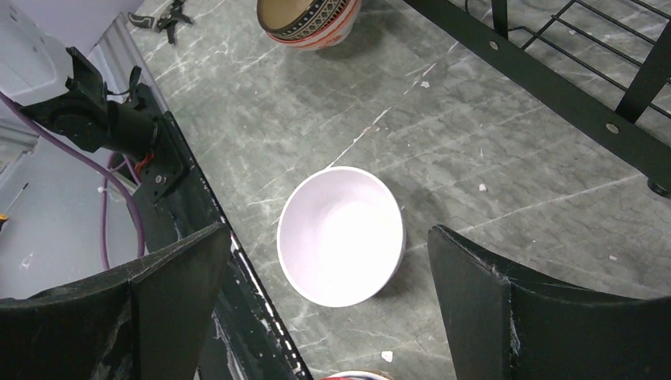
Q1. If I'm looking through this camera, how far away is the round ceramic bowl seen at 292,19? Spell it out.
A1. Three hundred five millimetres.

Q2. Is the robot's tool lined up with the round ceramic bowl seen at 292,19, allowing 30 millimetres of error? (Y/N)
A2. N.

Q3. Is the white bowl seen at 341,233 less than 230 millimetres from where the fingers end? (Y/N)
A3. Y.

